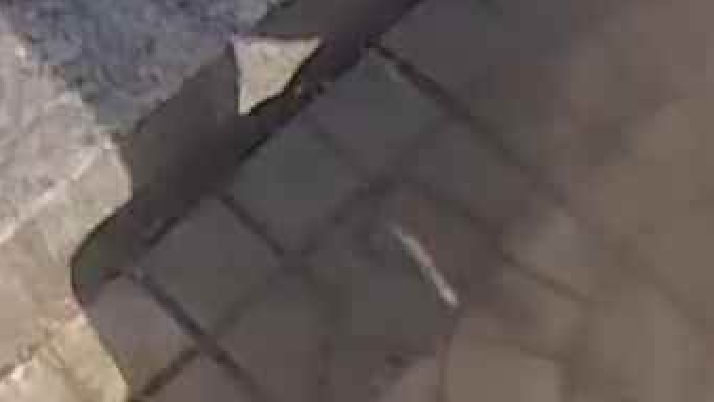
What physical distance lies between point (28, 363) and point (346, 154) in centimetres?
25.2

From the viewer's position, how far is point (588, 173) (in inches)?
35.53

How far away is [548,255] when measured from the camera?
887 millimetres

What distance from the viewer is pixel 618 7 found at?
0.94m

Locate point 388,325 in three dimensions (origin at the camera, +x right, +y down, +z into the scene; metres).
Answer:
(0.020, 0.080, 0.876)

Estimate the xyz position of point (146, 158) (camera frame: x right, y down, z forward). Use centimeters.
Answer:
(-12.6, -2.5, 79.9)

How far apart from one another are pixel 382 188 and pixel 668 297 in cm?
19.9

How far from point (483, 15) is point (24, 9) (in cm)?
32.8

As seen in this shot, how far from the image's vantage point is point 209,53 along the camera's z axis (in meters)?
0.78

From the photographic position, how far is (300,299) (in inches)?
34.72

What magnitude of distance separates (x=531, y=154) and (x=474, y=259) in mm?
84

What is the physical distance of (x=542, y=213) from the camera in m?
0.89

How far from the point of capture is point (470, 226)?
2.930ft

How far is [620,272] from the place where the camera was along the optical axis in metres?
0.89

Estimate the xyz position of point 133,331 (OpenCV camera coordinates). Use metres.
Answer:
(-0.145, 0.084, 0.869)

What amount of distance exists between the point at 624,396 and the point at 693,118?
19.5 centimetres

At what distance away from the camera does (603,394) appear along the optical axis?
2.842 feet
